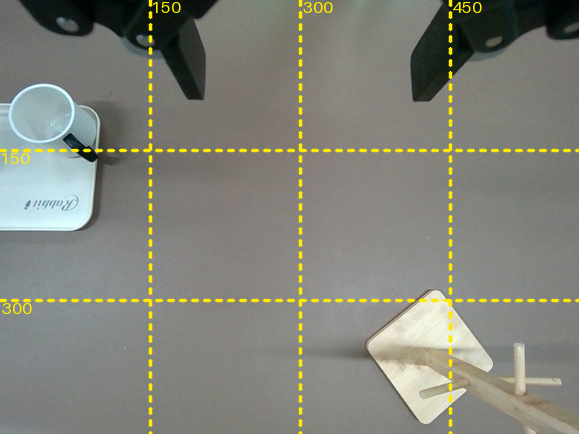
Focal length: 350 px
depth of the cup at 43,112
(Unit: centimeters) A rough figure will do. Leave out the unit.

57

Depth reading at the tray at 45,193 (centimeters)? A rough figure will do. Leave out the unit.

59

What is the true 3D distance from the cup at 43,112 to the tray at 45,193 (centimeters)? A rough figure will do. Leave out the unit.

13

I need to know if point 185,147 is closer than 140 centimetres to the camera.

yes

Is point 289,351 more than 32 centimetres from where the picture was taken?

yes

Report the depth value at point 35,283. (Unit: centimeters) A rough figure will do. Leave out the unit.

57

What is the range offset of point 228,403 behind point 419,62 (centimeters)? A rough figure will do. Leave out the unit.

42

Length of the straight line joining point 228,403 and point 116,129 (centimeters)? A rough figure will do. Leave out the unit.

50

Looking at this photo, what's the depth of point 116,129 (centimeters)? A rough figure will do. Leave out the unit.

62

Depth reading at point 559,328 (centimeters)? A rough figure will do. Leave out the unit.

61

